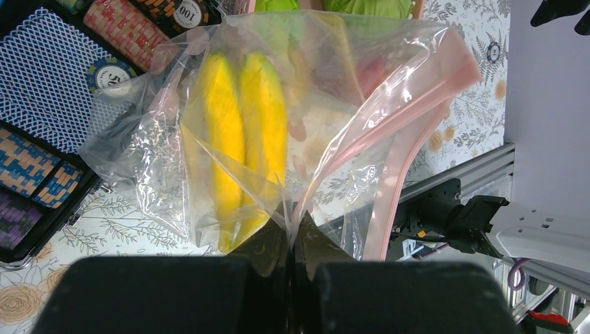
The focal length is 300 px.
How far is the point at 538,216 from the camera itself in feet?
1.257

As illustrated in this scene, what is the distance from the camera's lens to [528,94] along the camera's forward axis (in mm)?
631

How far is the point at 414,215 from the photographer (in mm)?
530

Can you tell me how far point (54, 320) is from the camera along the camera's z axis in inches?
1.17

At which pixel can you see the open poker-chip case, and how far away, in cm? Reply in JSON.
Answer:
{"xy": [42, 104], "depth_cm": 24.5}

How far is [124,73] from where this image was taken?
0.269 m

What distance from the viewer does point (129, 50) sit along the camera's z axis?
0.844 feet

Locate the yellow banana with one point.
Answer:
(244, 132)

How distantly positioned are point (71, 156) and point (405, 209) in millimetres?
474

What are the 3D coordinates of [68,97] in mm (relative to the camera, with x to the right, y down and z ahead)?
(-195, -63, 253)

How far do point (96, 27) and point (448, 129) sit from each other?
0.548 m

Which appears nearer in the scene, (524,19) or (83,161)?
(83,161)

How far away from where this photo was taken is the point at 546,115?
2.022 ft

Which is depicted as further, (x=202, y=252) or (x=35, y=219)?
(x=202, y=252)

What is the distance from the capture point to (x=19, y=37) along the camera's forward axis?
0.232 metres

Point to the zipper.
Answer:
(398, 174)

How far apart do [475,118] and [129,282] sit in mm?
683

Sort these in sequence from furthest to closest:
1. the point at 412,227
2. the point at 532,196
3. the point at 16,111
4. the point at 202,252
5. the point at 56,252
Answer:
the point at 532,196 > the point at 412,227 > the point at 202,252 > the point at 56,252 > the point at 16,111

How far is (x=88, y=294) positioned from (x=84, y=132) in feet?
0.952

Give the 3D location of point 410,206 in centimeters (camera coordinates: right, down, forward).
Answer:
(20.0, 6.3, 52.5)

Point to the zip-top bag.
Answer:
(362,90)
